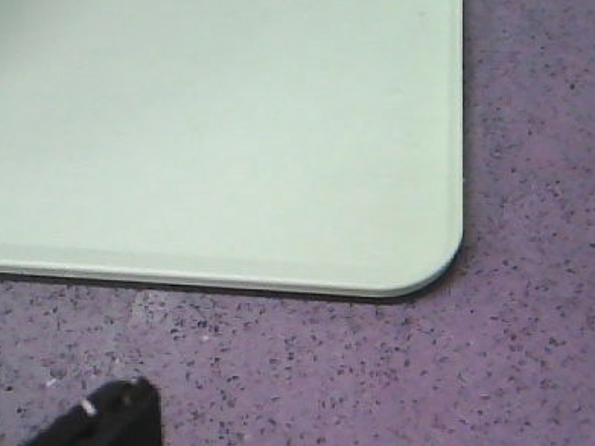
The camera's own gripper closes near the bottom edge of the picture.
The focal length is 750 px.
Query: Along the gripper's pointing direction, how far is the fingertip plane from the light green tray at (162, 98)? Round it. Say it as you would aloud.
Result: twenty-seven centimetres
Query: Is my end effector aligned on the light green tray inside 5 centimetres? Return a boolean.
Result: false
